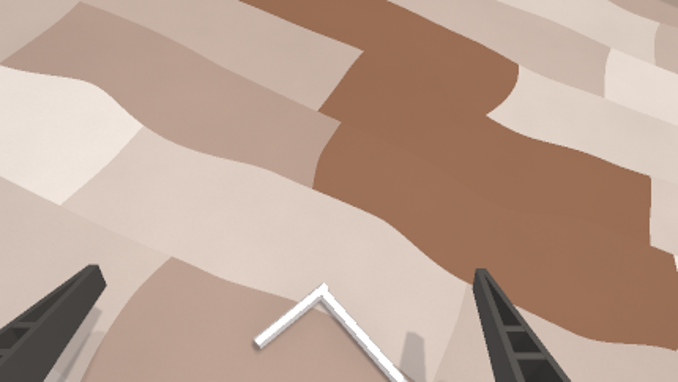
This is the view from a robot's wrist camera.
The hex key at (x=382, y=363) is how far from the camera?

The hex key at (x=382, y=363) is at a depth of 5.2 inches.

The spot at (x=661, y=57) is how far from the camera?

The spot at (x=661, y=57) is at a depth of 9.0 inches.

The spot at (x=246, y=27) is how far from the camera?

The spot at (x=246, y=27) is at a depth of 8.1 inches.

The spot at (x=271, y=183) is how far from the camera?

The spot at (x=271, y=183) is at a depth of 6.5 inches.

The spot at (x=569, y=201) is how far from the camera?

The spot at (x=569, y=201) is at a depth of 6.8 inches.

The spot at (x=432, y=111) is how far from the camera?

The spot at (x=432, y=111) is at a depth of 7.5 inches.

